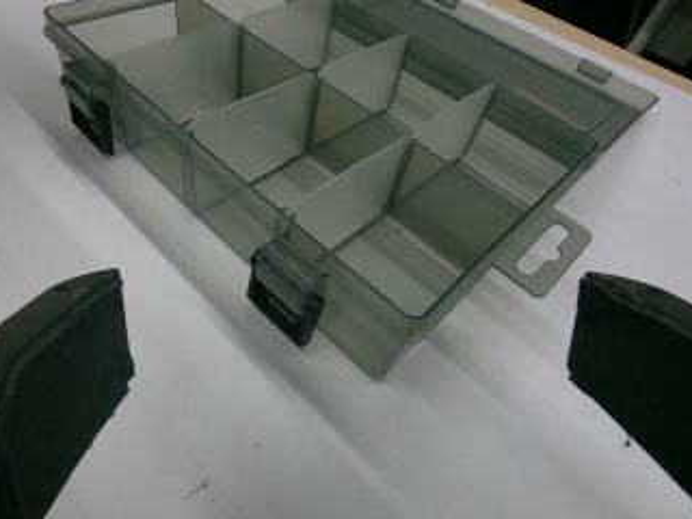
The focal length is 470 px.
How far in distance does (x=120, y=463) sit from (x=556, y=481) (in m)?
0.13

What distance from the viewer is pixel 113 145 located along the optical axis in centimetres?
19.0

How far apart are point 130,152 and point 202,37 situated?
5.7 centimetres

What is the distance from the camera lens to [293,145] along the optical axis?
20.7 cm

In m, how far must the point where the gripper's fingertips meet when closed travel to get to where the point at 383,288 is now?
0.07

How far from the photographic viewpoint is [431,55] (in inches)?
8.79

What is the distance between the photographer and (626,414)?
8.2 centimetres

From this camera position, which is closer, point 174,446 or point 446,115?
point 174,446

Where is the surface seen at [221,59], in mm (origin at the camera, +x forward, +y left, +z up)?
(208, 56, 91)

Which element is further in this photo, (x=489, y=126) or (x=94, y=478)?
(x=489, y=126)

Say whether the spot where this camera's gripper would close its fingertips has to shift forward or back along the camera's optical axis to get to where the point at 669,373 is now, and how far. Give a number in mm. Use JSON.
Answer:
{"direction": "back", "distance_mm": 39}

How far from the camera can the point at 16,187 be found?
0.17m

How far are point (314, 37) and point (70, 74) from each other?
12.6 centimetres

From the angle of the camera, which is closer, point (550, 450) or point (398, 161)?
point (550, 450)

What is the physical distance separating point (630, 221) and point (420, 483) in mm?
172

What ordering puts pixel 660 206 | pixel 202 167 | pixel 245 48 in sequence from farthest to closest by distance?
pixel 660 206
pixel 245 48
pixel 202 167

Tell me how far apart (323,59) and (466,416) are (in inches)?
8.05

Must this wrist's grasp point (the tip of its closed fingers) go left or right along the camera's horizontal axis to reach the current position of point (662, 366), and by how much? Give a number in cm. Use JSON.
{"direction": "right", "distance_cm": 4.8}

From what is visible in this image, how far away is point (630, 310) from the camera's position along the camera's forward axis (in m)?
0.08

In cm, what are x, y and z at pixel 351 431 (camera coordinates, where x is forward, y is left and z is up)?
(14.4, -0.1, -5.2)

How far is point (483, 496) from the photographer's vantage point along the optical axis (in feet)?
0.46

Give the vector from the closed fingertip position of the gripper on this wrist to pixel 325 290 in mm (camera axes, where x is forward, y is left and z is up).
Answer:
(26, 6, -3)

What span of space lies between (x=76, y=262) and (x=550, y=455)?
171 mm

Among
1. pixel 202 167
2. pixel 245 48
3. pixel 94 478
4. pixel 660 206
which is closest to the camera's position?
pixel 94 478

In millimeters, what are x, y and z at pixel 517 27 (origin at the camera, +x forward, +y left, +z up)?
(344, -122, 166)

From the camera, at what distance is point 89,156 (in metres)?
0.19

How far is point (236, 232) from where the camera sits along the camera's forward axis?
164 mm
